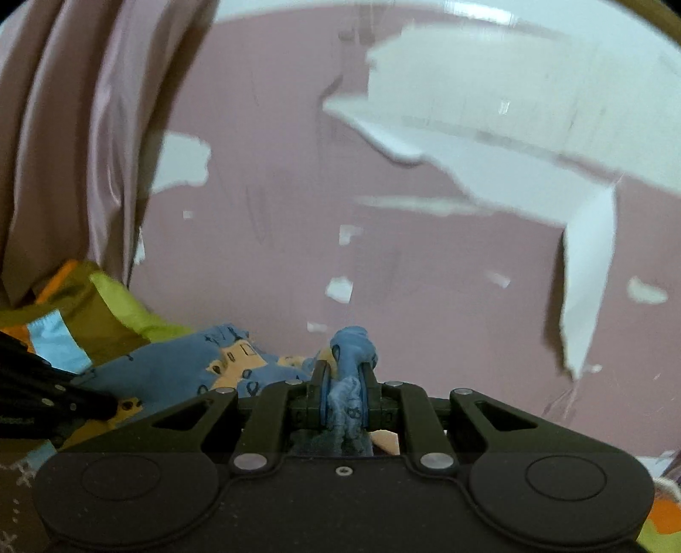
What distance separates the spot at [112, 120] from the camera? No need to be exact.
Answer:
That's 295 mm.
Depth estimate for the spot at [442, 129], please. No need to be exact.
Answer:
The depth is 259 mm.
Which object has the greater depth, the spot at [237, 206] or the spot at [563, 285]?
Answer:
The spot at [237, 206], it's more distant.
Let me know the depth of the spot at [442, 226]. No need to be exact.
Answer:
That's 284 mm.
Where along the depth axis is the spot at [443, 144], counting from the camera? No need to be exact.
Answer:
Around 262 mm.
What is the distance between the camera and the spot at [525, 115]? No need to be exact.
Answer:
Somewhere near 229 mm.
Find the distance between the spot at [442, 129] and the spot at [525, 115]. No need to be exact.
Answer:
~84 mm
